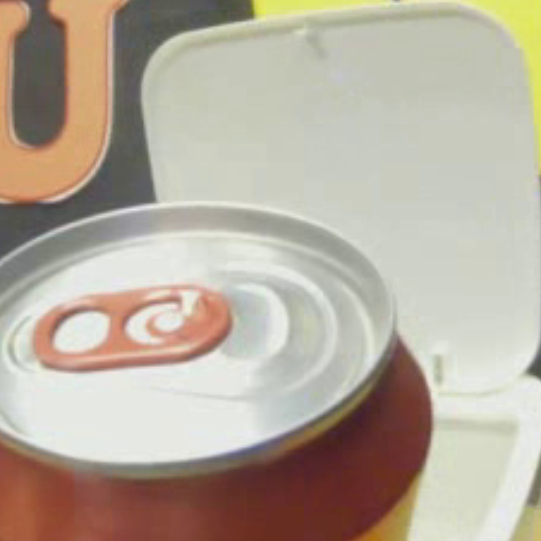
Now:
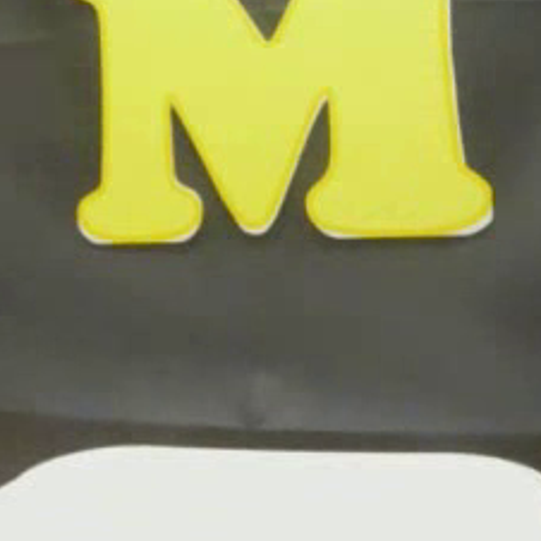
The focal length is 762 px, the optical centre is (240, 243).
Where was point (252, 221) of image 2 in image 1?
hidden
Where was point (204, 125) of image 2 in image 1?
hidden
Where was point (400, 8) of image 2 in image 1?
out of view
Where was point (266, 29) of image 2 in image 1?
out of view
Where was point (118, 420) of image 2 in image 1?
hidden
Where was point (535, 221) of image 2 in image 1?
out of view
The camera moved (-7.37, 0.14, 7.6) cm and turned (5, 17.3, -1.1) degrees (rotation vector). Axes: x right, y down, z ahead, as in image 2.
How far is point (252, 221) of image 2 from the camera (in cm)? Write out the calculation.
In image 1: hidden, so can't triangulate
Depth by eye ≈ 60.2 cm
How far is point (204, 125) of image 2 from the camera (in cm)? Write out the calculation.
In image 1: hidden, so can't triangulate
Depth by eye ≈ 60.2 cm
